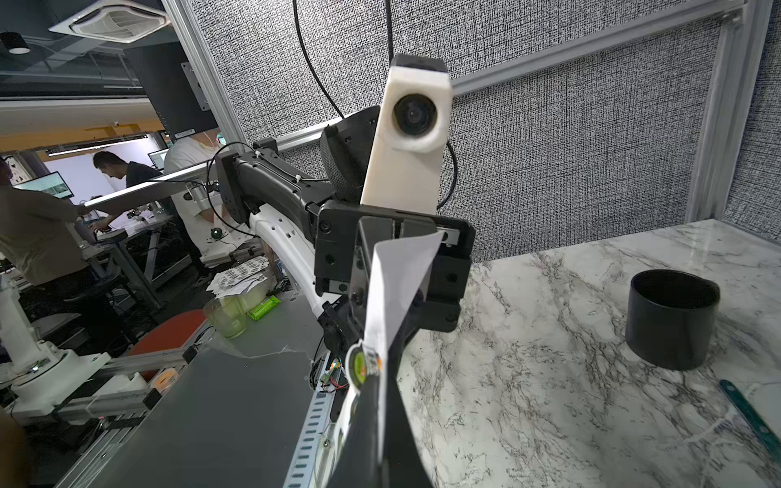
The axial distance from the jaws to the black cup is 20.3 cm.
I need to move sideways to line up with the black cup, and the move is 36.6 cm to the right.
